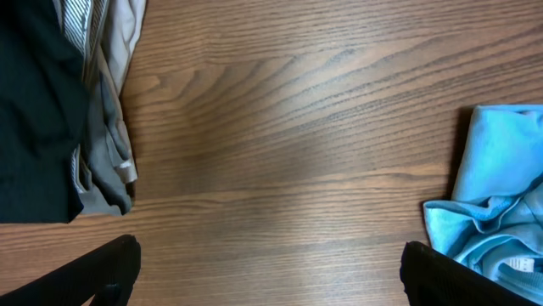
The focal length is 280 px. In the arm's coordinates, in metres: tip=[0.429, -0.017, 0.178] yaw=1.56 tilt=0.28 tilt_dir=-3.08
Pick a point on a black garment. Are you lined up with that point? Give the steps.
Black garment: pixel (44, 94)
Spot straight below the gripper: (275, 155)
Gap right in the picture ~ -0.132 m
Gap up in the picture ~ 0.056 m
Picture right, in the arm's axes = (cos(yaw), sin(yaw)) = (cos(1.56), sin(1.56)) = (0.011, 1.000)
Picture up, in the arm's axes = (-sin(yaw), cos(yaw)) = (-1.000, 0.011)
Move = gap right * picture right + gap up * picture up = -0.132 * (0.011, 1.000) + 0.056 * (-1.000, 0.011) = (-0.057, -0.131) m
Target = tip + move = (0.429, -0.017) + (-0.057, -0.131) = (0.372, -0.148) m
Length of the move = sqrt((-0.057)**2 + (-0.131)**2) = 0.143 m
Lined up (within 0.02 m)? 0.143 >= 0.02, so no
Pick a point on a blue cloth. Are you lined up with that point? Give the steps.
Blue cloth: pixel (484, 225)
Spot straight below the gripper: (275, 155)
Gap right in the picture ~ 0.197 m
Gap up in the picture ~ -0.060 m
Picture right, in the arm's axes = (cos(yaw), sin(yaw)) = (cos(1.56), sin(1.56)) = (0.011, 1.000)
Picture up, in the arm's axes = (-sin(yaw), cos(yaw)) = (-1.000, 0.011)
Move = gap right * picture right + gap up * picture up = 0.197 * (0.011, 1.000) + (-0.060) * (-1.000, 0.011) = (0.062, 0.196) m
Target = tip + move = (0.429, -0.017) + (0.062, 0.196) = (0.491, 0.179) m
Length of the move = sqrt(0.062**2 + 0.196**2) = 0.206 m
Lined up (within 0.02 m)? 0.206 >= 0.02, so no
